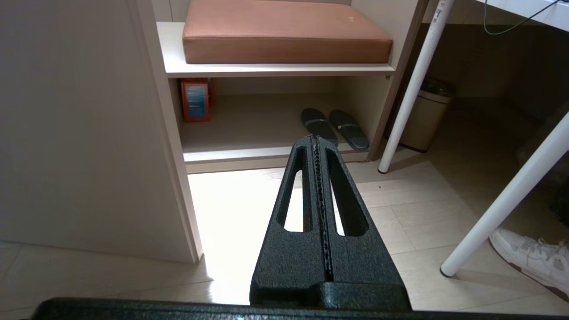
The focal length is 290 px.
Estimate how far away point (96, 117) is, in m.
0.53
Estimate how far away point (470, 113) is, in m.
1.62
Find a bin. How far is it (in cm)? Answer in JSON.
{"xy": [422, 120], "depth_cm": 126.9}
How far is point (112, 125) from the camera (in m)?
0.54
